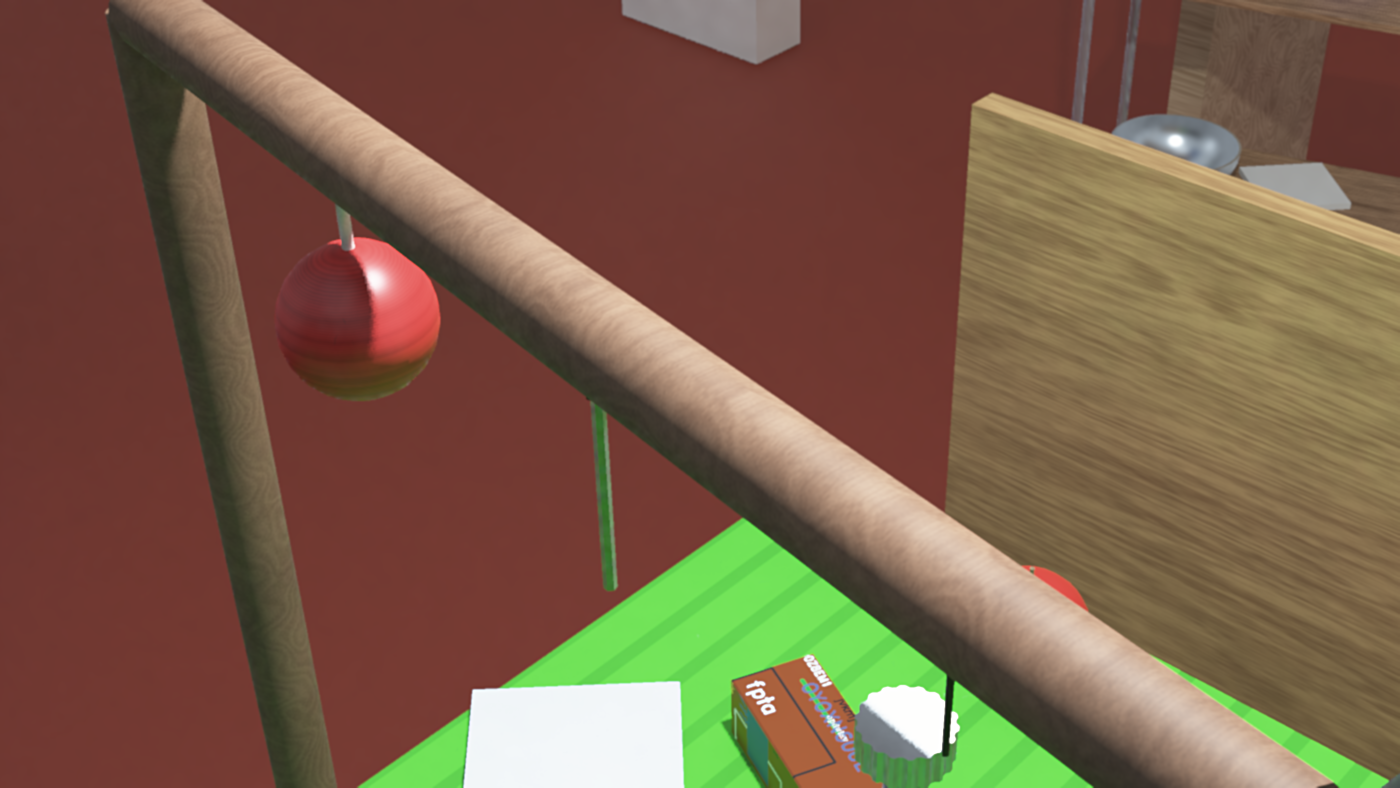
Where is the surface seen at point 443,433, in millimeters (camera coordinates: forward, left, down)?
(2441, 337, 52)

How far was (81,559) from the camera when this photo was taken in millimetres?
2246

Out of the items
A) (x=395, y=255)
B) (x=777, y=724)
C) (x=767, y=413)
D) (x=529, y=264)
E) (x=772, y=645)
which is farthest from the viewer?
(x=772, y=645)

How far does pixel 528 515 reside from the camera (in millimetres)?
2295

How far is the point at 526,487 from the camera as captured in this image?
7.683 ft

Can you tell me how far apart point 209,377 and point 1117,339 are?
0.643 metres

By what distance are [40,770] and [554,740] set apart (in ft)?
4.094

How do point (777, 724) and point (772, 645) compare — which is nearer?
point (777, 724)

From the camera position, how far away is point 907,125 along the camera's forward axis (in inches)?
123.56

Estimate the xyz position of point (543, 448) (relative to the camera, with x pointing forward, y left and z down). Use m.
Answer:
(2.409, 0.203, 0.071)

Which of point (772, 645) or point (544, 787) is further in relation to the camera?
point (772, 645)

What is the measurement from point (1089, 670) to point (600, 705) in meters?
0.656

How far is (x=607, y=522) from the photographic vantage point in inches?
16.40

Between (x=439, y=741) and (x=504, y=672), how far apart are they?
1.159 m

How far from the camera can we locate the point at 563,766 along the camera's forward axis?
89.1cm

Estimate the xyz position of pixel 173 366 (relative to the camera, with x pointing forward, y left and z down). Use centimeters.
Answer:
(258.7, 73.4, -3.8)

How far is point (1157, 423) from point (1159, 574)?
109mm

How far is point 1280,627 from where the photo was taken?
3.621 ft

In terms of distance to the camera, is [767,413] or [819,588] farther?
[819,588]

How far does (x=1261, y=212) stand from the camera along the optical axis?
3.236 ft

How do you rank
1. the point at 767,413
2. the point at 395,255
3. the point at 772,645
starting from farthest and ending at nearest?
the point at 772,645, the point at 395,255, the point at 767,413

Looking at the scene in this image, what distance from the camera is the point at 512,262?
1.290 feet

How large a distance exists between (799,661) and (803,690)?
0.066 ft
